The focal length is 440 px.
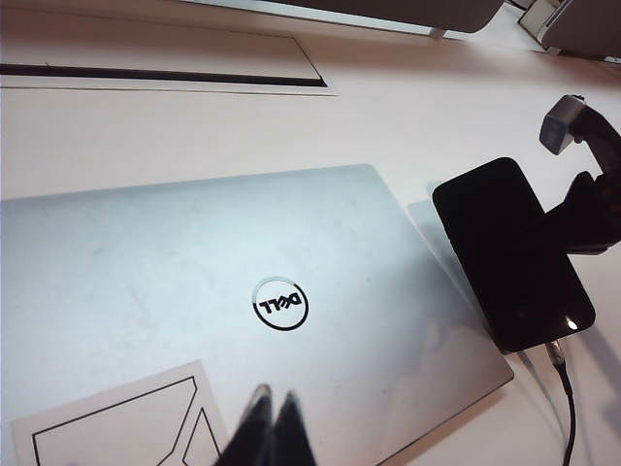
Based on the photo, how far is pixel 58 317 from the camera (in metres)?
0.237

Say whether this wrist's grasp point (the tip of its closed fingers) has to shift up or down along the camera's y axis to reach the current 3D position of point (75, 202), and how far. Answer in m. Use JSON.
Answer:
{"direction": "up", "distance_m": 0.058}

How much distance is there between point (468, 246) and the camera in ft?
1.325

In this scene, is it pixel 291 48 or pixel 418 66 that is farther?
pixel 418 66

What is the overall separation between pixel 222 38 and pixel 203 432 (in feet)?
1.401

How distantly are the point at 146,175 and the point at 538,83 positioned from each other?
78.5 cm

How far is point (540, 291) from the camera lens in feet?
1.192

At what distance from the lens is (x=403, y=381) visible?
0.988ft

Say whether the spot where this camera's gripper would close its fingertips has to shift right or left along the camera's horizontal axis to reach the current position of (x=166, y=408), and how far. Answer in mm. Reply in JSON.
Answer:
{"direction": "left", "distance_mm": 71}

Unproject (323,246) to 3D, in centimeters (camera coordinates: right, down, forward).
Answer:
(0.4, 0.9, 34.6)

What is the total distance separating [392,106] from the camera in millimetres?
567

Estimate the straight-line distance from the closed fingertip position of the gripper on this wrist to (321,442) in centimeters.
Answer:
18.0

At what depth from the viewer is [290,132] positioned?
450 mm

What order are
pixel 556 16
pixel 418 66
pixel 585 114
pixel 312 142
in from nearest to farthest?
pixel 585 114 → pixel 312 142 → pixel 418 66 → pixel 556 16

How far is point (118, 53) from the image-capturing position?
16.37 inches

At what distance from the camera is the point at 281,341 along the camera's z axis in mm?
282

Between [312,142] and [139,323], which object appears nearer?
[139,323]

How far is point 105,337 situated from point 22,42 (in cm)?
29.1

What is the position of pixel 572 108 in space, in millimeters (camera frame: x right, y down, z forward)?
(218, -108, 380)

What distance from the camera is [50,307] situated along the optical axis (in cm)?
23.8

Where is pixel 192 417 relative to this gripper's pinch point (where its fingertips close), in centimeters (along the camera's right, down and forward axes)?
(-5.7, 5.9, 13.9)

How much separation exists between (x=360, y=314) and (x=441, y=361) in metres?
0.069

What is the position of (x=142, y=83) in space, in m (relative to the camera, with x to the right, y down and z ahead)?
(-0.161, -0.138, 0.404)

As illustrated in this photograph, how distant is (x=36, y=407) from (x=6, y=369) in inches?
0.96

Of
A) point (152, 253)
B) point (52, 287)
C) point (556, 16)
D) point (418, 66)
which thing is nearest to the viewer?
point (52, 287)

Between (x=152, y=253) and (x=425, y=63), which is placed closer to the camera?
(x=152, y=253)

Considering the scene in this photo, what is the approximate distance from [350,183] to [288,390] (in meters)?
0.207
